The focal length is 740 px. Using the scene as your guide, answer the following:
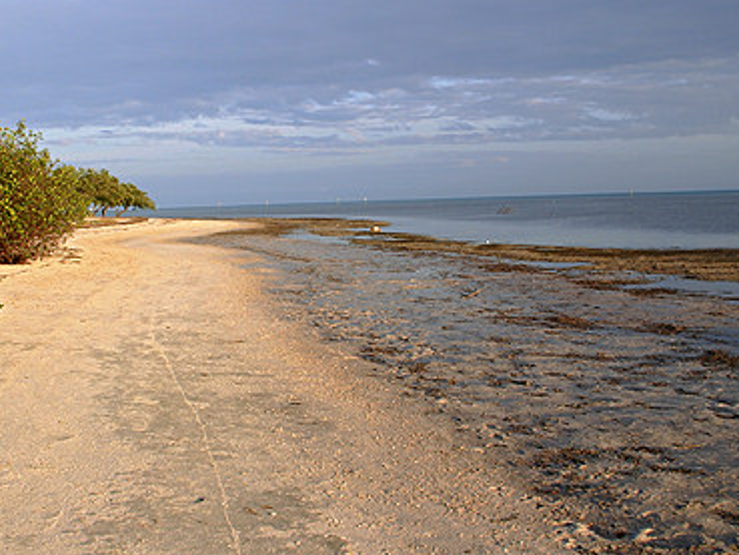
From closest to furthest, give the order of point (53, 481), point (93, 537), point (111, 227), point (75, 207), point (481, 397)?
point (93, 537), point (53, 481), point (481, 397), point (75, 207), point (111, 227)

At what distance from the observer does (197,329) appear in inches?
518

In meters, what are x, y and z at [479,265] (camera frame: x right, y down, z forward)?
(4.11, -0.48, 29.17)

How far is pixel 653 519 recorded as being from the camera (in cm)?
591

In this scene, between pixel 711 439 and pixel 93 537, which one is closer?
pixel 93 537

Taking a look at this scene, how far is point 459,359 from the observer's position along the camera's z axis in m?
11.6

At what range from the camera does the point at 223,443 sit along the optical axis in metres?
6.96

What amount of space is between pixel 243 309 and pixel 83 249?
67.9 feet

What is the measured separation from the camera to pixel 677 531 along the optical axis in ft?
18.7

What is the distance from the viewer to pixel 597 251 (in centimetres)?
3587

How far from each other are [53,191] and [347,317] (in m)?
15.4

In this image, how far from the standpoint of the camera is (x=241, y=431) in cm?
738

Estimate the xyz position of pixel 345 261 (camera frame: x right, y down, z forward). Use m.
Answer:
(-1.08, -0.67, 30.88)

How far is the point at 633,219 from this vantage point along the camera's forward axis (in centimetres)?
8178

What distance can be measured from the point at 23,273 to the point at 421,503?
18.5 meters

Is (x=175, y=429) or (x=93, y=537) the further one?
(x=175, y=429)

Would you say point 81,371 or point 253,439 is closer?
point 253,439

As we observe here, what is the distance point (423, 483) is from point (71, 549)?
2.90 m

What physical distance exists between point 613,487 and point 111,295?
13.5m

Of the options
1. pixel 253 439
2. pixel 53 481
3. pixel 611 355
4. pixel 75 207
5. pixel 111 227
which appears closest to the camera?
pixel 53 481

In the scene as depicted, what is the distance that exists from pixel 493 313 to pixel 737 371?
5.86 meters

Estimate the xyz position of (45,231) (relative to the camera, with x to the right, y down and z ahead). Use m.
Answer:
(-11.65, -1.64, 25.31)

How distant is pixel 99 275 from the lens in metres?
21.7
